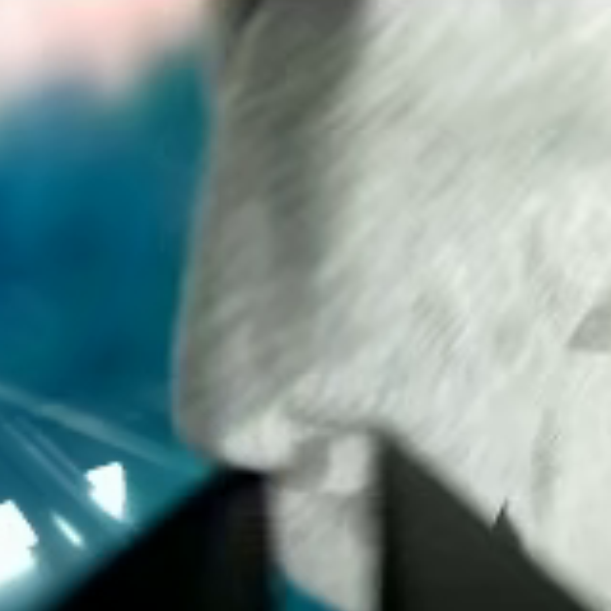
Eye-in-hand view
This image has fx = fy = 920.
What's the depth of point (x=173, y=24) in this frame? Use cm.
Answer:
15.4 centimeters.
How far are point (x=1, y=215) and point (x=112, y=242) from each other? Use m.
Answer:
It comes to 0.021 meters.
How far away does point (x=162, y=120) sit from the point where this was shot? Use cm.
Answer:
About 15.9 centimeters.
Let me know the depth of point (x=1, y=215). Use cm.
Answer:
Point (x=1, y=215) sits about 14.6 centimeters away.
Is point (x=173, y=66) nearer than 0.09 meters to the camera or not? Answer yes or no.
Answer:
no
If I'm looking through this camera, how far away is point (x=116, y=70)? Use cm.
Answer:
About 14.9 centimeters.
